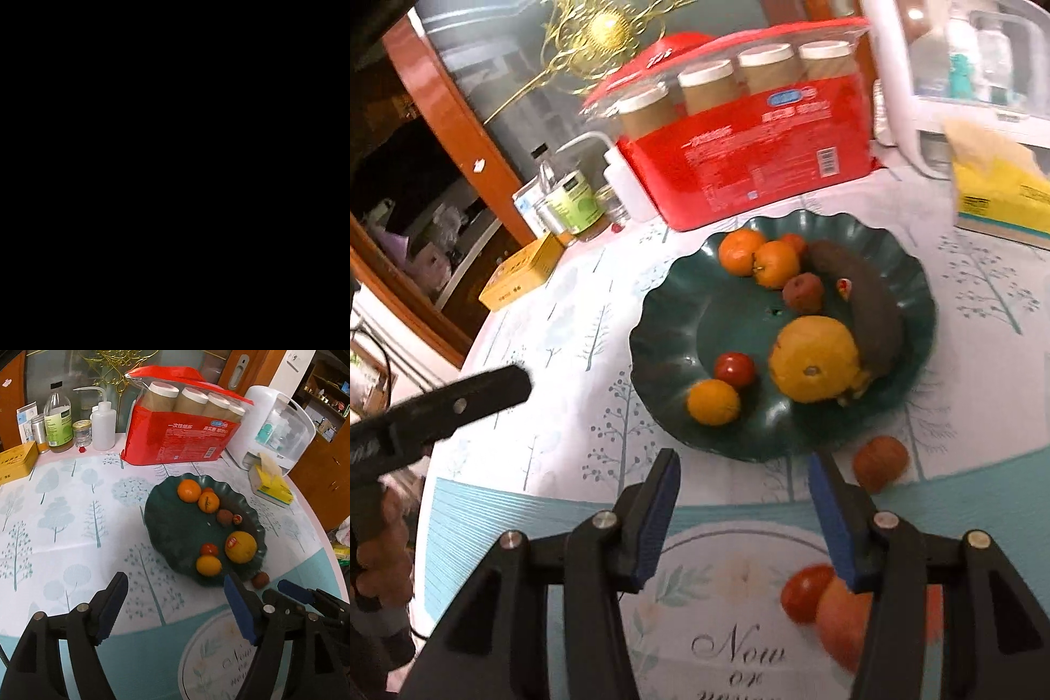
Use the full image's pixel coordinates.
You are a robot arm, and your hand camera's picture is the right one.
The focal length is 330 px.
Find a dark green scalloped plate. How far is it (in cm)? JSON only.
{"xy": [683, 323], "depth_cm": 28.5}
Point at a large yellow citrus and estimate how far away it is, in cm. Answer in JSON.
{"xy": [815, 360], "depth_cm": 17.8}
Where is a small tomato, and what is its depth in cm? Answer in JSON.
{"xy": [736, 369], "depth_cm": 21.5}
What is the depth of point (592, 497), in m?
0.23
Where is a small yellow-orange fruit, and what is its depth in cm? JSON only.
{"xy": [713, 400], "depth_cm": 20.0}
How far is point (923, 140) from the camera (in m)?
0.27
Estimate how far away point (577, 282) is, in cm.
42.0
